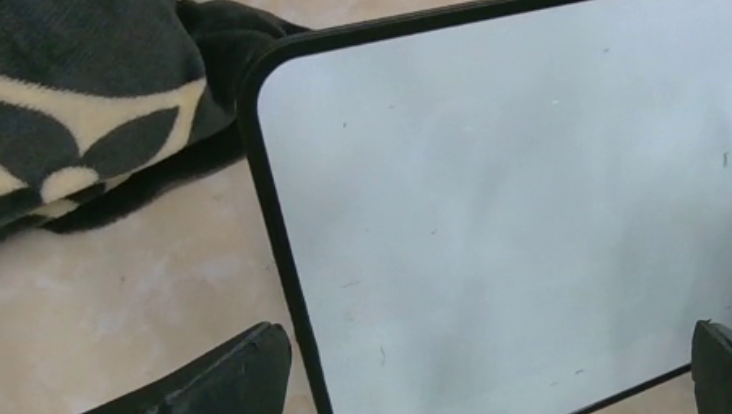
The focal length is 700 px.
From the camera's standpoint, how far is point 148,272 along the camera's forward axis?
1.237ft

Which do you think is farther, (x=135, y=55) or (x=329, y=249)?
(x=135, y=55)

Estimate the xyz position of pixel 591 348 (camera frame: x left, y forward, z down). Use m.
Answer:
(-0.106, 0.315, 0.067)

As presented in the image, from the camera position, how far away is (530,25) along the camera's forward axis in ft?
0.739

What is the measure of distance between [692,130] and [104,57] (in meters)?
0.255

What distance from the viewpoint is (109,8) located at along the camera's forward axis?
34.3 centimetres

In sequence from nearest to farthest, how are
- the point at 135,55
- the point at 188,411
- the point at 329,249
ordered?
the point at 188,411
the point at 329,249
the point at 135,55

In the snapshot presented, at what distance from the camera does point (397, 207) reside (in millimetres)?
244

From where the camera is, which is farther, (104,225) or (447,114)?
(104,225)

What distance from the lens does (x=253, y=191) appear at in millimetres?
402

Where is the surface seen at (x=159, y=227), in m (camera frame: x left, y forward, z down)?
(0.105, 0.389, 0.011)

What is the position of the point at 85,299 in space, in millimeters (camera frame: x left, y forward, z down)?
(135, 368, 46)

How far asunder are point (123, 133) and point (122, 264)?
7.1 centimetres

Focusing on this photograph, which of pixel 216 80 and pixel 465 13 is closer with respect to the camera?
pixel 465 13

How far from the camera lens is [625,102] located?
0.824 ft

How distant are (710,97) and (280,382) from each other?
0.209 metres

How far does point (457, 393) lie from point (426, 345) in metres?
0.035

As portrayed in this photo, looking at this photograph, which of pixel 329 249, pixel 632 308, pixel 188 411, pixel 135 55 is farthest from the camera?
pixel 135 55

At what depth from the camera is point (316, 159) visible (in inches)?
8.92

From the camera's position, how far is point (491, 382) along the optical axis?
302mm

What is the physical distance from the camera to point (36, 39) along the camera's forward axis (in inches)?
12.14

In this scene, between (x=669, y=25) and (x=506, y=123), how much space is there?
70 millimetres

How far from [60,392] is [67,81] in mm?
142
